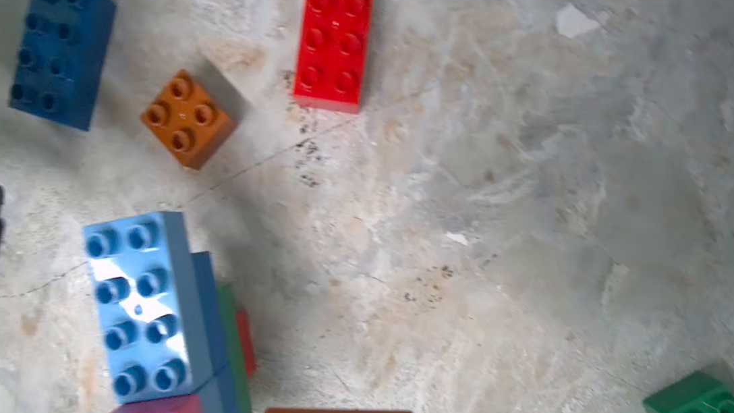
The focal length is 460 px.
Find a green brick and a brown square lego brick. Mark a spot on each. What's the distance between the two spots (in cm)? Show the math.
Green brick: pixel (693, 410), depth ≈ 21.6 cm
Brown square lego brick: pixel (185, 118), depth ≈ 21.9 cm
Difference across the image ≈ 27.4 cm
Depth difference = 21.9 - 21.6 = 0.3 cm
Total distance = sqrt(difference across the image^2 + depth difference^2) = sqrt(27.4^2 + 0.3^2) = 27.4 cm
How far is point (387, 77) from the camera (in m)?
0.231
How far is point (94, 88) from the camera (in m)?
0.236
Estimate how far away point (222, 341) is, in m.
0.196
